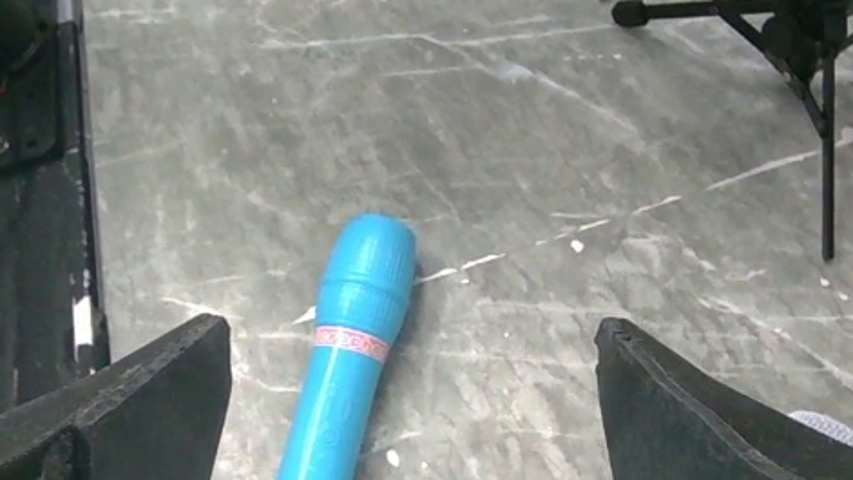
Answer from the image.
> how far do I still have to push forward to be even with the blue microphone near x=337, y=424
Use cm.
8 centimeters
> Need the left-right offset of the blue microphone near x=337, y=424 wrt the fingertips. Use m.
left 0.04 meters
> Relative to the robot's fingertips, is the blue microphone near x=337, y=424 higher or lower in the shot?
lower
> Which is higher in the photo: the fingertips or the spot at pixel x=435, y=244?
the spot at pixel x=435, y=244
